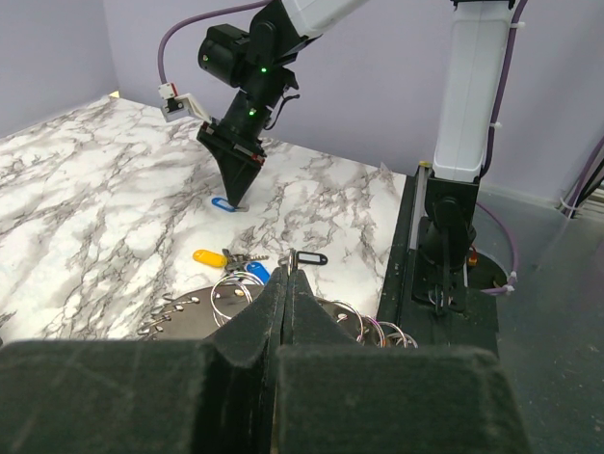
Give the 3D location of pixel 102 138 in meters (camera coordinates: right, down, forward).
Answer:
(-0.383, -0.170, 0.724)

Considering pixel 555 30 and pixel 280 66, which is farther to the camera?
pixel 555 30

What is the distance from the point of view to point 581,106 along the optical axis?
2.122 feet

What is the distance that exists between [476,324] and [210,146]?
0.428m

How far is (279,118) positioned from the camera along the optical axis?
84.2cm

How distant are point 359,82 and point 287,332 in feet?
2.422

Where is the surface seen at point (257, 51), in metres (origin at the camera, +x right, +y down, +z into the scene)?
(-0.055, -0.220, 0.474)

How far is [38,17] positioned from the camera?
68.6cm

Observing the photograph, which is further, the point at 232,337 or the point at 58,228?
the point at 58,228

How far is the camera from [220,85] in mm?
833

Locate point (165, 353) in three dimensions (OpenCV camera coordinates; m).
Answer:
(-0.012, 0.011, 0.033)

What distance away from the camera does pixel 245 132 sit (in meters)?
0.531

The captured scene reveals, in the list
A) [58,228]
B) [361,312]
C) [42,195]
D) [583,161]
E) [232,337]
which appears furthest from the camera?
[583,161]

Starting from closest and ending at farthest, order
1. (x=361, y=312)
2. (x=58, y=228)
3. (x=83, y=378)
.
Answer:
(x=83, y=378) → (x=361, y=312) → (x=58, y=228)

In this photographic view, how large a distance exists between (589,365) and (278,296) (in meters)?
0.511

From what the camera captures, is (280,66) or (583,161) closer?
(280,66)

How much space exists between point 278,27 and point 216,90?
1.398 feet

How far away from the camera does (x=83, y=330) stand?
400 mm

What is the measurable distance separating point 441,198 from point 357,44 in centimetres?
39.4

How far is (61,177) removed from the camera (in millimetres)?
606

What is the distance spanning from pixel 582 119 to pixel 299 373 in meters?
0.823

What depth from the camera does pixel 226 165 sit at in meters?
0.553

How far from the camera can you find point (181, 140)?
76.0 cm
